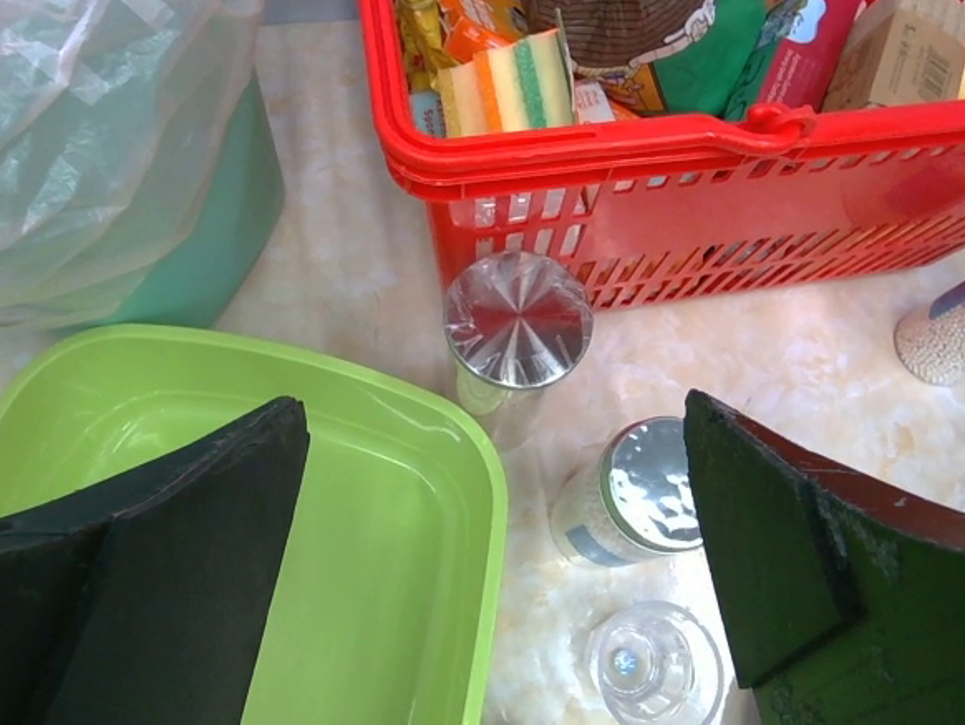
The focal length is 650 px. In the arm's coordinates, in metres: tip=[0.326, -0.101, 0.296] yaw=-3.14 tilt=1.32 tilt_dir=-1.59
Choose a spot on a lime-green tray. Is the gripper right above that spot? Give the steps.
Lime-green tray: at (385, 601)
Spot straight below the gripper: (457, 550)
Error right in the image ≈ -0.041 m
Error up in the image ≈ -0.027 m
Image right, in the arm's axes = (cos(yaw), sin(yaw)) = (cos(-3.14), sin(-3.14)) = (-1.000, -0.002)
Image up, in the arm's axes = (-sin(yaw), cos(yaw)) = (0.002, -1.000)
Move = error right · image right + error up · image up = -0.041 · (-1.000, -0.002) + (-0.027) · (0.002, -1.000) = (0.041, 0.027) m
New position = tip + move = (0.326, -0.101) + (0.041, 0.027) = (0.367, -0.074) m
Length of the move = √(0.041² + 0.027²) = 0.049 m
Lined up (within 0.02 m)? 0.049 ≥ 0.02, so no
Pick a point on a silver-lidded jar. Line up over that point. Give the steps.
Silver-lidded jar: at (518, 317)
Spot straight below the gripper: (457, 550)
Error right in the image ≈ 0.021 m
Error up in the image ≈ 0.085 m
Image right, in the arm's axes = (cos(yaw), sin(yaw)) = (cos(-3.14), sin(-3.14)) = (-1.000, -0.002)
Image up, in the arm's axes = (-sin(yaw), cos(yaw)) = (0.002, -1.000)
Move = error right · image right + error up · image up = 0.021 · (-1.000, -0.002) + 0.085 · (0.002, -1.000) = (-0.021, -0.085) m
New position = tip + move = (0.326, -0.101) + (-0.021, -0.085) = (0.305, -0.186) m
Length of the move = √((-0.021)² + (-0.085)²) = 0.088 m
Lined up to begin with (within 0.02 m)? 0.088 ≥ 0.02, so no
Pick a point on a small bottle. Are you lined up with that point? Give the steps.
Small bottle: at (955, 335)
Spot straight below the gripper: (457, 550)
Error right in the image ≈ 0.326 m
Error up in the image ≈ 0.134 m
Image right, in the arm's axes = (cos(yaw), sin(yaw)) = (cos(-3.14), sin(-3.14)) = (-1.000, -0.002)
Image up, in the arm's axes = (-sin(yaw), cos(yaw)) = (0.002, -1.000)
Move = error right · image right + error up · image up = 0.326 · (-1.000, -0.002) + 0.134 · (0.002, -1.000) = (-0.326, -0.135) m
New position = tip + move = (0.326, -0.101) + (-0.326, -0.135) = (0.000, -0.236) m
Length of the move = √((-0.326)² + (-0.135)²) = 0.353 m
Lined up (within 0.02 m)? 0.353 ≥ 0.02, so no
